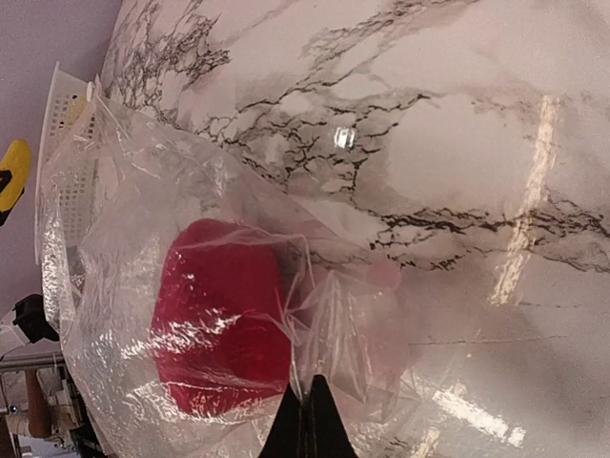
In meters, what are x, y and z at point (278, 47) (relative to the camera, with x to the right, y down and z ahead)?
(-0.011, -0.105, 0.173)

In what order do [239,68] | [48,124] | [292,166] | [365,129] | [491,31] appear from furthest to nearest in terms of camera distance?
[48,124] → [239,68] → [292,166] → [365,129] → [491,31]

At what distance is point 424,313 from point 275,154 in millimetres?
110

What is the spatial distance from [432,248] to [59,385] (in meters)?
1.72

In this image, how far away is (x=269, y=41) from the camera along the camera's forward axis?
0.590 feet

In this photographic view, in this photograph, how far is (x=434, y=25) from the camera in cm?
11.0

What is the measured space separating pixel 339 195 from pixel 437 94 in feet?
0.20

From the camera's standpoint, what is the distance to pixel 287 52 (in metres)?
0.17

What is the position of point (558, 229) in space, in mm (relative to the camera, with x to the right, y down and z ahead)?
(84, 1, 82)

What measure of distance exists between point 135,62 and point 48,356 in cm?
80.5

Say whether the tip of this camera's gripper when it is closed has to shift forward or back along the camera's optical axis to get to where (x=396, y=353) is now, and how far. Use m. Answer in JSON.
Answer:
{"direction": "forward", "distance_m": 0.026}

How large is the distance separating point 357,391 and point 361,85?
131 millimetres

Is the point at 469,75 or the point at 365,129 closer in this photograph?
the point at 469,75

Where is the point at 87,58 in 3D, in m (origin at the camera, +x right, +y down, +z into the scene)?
(-0.492, -0.392, 0.592)

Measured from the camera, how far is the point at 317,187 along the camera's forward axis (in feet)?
0.50

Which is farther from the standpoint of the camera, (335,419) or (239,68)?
(239,68)

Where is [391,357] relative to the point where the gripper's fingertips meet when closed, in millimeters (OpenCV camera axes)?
(36, 0, 26)

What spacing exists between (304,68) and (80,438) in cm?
379.0

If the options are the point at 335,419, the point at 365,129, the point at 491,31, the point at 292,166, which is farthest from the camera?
the point at 292,166

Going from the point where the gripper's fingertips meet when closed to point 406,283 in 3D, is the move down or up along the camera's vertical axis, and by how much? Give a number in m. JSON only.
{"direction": "up", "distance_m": 0.030}

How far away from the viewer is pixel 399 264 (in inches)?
4.86

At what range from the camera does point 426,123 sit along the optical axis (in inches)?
4.55

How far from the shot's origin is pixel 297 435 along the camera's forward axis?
0.07 meters

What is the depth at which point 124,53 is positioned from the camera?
0.43m

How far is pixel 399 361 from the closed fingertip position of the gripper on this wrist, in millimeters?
47

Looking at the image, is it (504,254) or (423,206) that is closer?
(504,254)

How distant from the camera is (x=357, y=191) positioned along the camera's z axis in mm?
138
